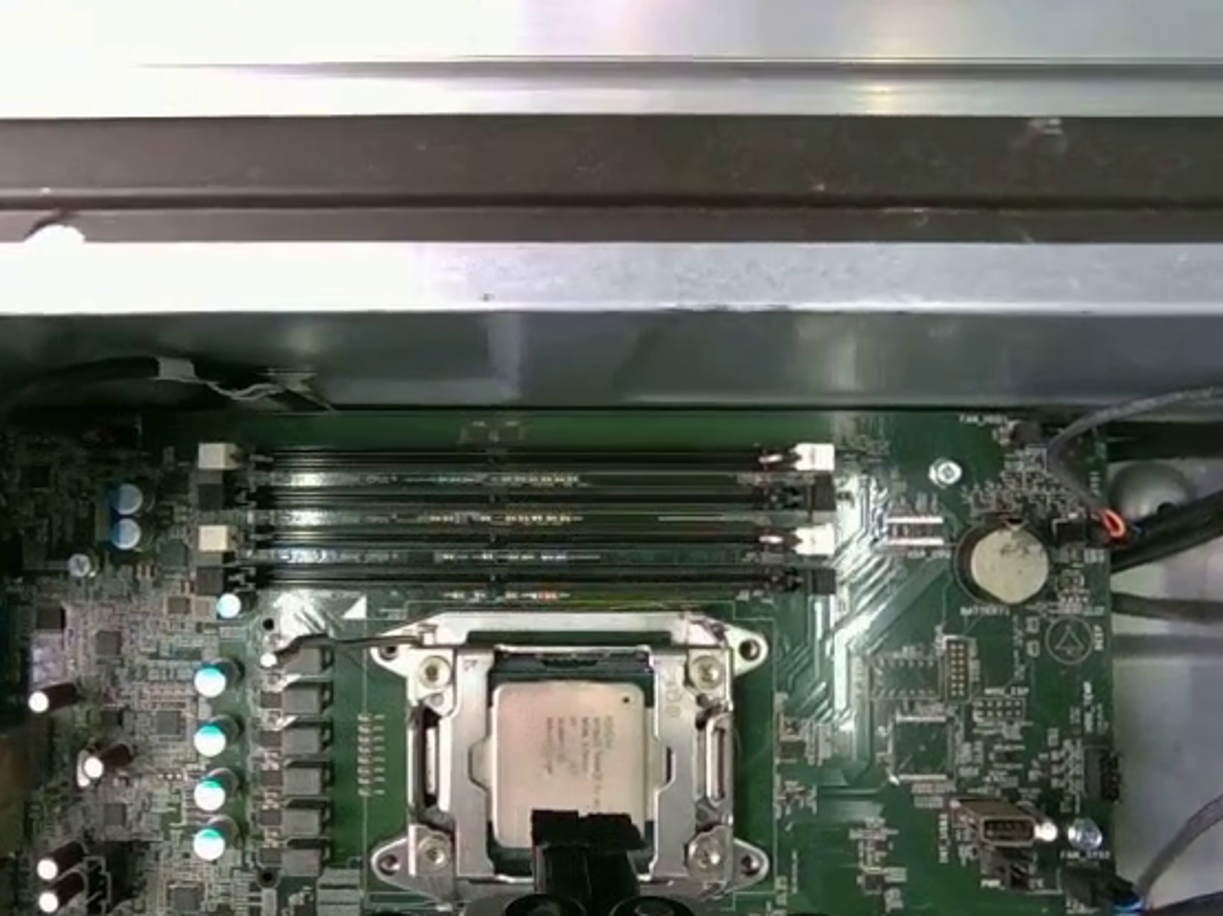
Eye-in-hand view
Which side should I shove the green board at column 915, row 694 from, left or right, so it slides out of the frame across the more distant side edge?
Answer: right
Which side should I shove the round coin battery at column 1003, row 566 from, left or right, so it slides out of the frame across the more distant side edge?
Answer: right
